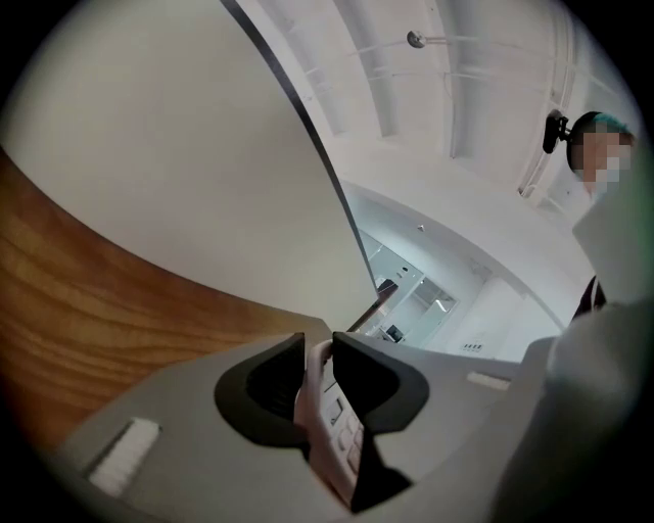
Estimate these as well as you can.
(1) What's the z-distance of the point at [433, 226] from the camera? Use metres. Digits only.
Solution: 1.65
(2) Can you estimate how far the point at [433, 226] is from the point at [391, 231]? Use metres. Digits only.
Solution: 2.05
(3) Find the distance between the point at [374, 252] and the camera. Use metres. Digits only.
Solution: 3.83
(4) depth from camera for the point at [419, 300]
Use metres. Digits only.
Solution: 3.18
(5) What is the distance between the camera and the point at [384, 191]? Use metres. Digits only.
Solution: 2.04
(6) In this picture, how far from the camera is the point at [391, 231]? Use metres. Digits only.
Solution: 3.65
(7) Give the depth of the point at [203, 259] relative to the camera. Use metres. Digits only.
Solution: 0.17
